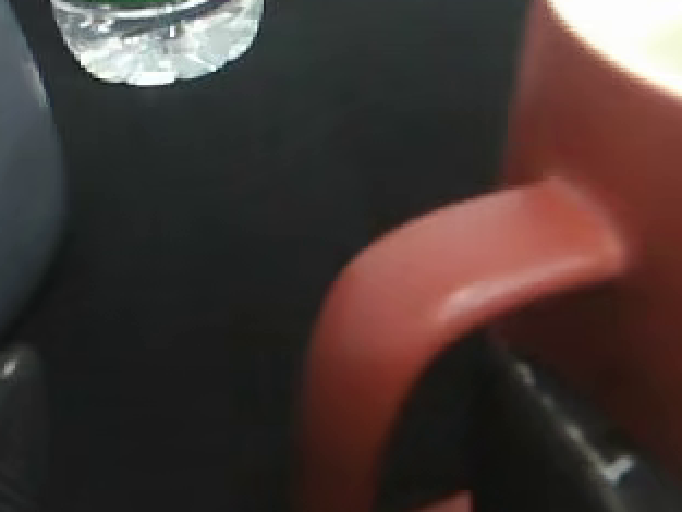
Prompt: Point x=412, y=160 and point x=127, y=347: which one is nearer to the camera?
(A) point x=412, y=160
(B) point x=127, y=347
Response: B

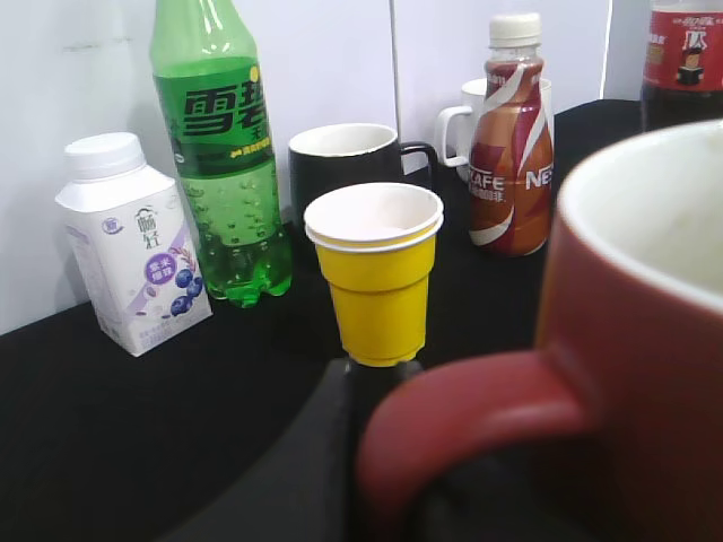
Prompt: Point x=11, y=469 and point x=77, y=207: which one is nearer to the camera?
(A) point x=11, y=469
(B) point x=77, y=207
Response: A

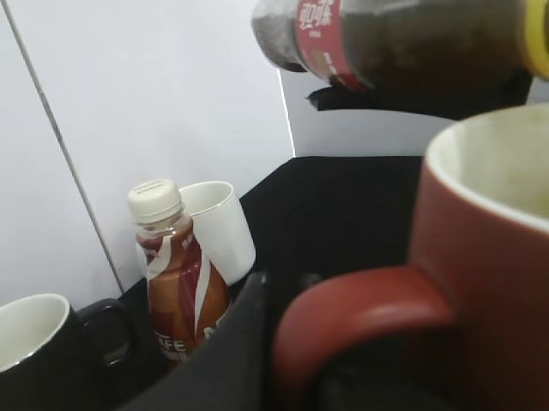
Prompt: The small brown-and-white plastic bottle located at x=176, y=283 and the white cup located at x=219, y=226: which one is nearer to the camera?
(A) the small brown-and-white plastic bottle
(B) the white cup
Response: A

